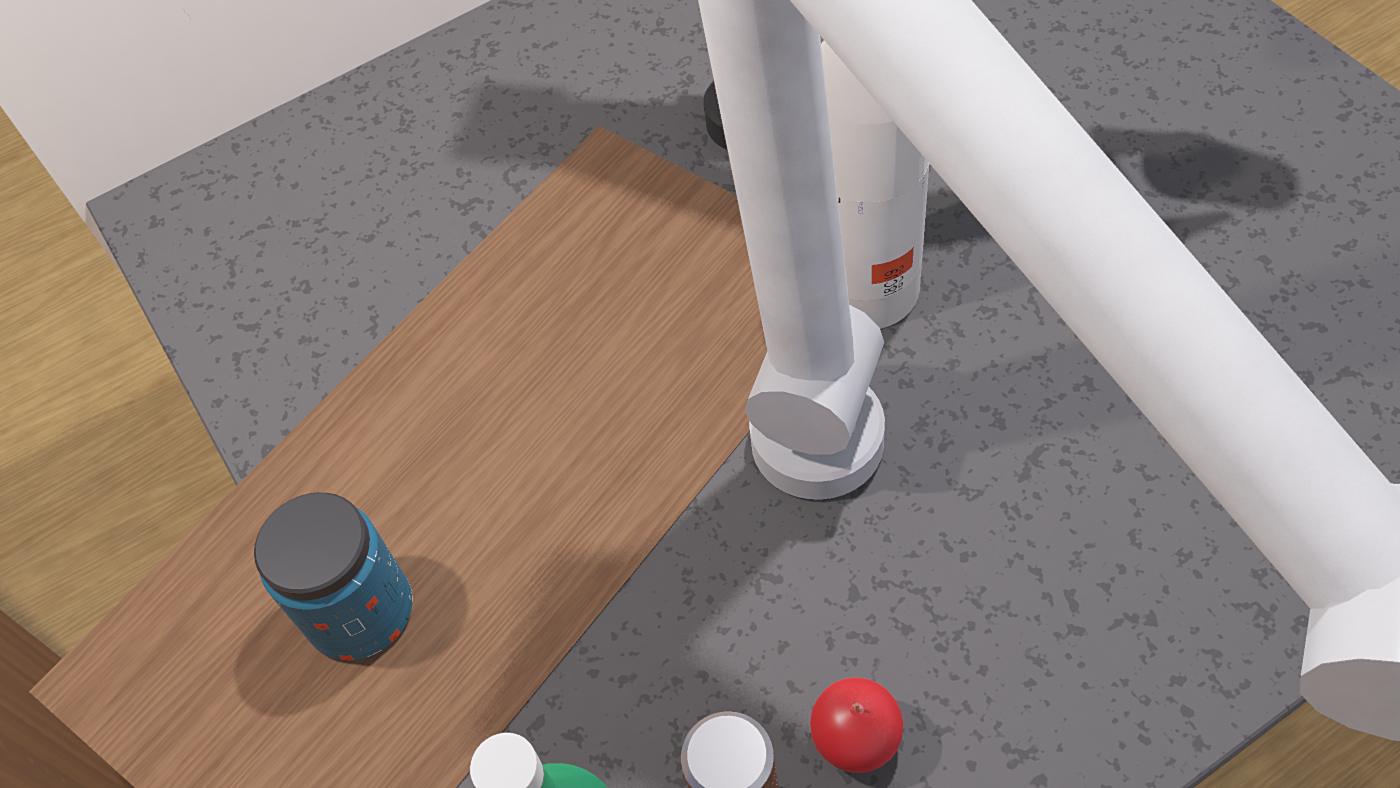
**Which has the larger distance to the camera, the jar @ (333, 575) or the spot at pixel (257, 301)?
A. the spot at pixel (257, 301)
B. the jar @ (333, 575)**
A.

**Which has the larger distance to the camera, the spot at pixel (503, 62) or the spot at pixel (12, 596)?
A. the spot at pixel (12, 596)
B. the spot at pixel (503, 62)**
A.

**Which has the larger distance to the camera, the spot at pixel (349, 510) or the spot at pixel (56, 29)?
A. the spot at pixel (349, 510)
B. the spot at pixel (56, 29)**
B.

**Find the depth of the spot at pixel (869, 355).
A. 10.0 cm
B. 94.3 cm
C. 21.1 cm
D. 44.6 cm**
B.

**How far is the spot at pixel (214, 655) from where the picture was taken?
A. 160.3 cm
B. 37.2 cm
C. 98.5 cm
D. 60.5 cm**
C.

**Between the jar @ (333, 575) and the spot at pixel (214, 655), how far is it?
A. 35.8 cm
B. 16.9 cm**
B.

